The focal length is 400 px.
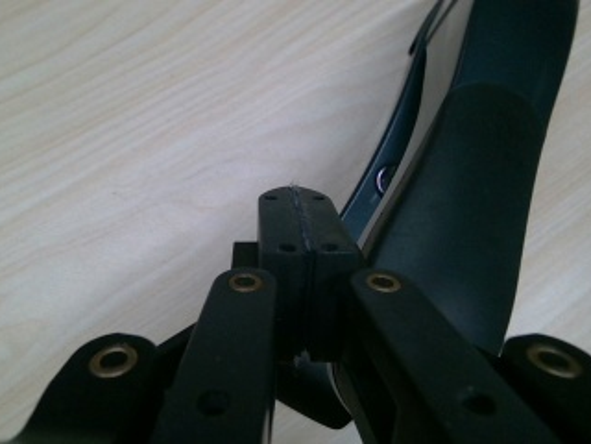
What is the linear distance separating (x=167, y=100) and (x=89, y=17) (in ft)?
0.240

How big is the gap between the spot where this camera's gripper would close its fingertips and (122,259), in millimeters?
108

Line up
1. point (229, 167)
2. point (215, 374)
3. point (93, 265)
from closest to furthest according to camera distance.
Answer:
point (215, 374) < point (93, 265) < point (229, 167)

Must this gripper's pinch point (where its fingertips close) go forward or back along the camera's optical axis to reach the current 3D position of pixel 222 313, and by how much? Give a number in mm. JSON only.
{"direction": "back", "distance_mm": 44}

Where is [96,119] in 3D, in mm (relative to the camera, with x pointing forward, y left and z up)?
(201, 104, 54)

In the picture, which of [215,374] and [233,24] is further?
[233,24]

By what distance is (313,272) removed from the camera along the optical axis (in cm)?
8.5

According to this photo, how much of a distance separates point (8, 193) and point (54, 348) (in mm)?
80

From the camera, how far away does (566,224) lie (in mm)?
208

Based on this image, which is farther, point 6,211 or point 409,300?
point 6,211

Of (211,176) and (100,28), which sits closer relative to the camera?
(211,176)

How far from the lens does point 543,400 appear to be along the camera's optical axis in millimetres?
59

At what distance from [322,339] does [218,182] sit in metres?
0.128

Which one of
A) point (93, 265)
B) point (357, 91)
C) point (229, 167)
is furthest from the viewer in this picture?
point (357, 91)

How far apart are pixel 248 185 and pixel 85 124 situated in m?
0.091

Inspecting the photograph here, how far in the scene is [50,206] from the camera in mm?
185

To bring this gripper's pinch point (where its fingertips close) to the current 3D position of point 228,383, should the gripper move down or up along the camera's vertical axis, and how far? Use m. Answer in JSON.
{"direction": "down", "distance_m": 0.020}

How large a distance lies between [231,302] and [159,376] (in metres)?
0.017

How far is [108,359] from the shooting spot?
6.1cm

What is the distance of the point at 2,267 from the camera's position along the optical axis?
6.88 inches

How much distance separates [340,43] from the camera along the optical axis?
0.750 ft

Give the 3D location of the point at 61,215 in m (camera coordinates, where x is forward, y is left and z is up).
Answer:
(0.184, 0.113, 0.003)

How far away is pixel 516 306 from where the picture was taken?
7.60 inches

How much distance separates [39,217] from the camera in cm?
18.3

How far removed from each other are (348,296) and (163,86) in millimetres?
177

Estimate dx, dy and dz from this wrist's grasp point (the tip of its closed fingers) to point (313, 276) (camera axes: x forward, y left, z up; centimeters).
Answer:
(-2.7, -0.3, -0.9)

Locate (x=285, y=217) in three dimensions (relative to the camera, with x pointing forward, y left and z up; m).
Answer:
(0.101, 0.003, 0.001)
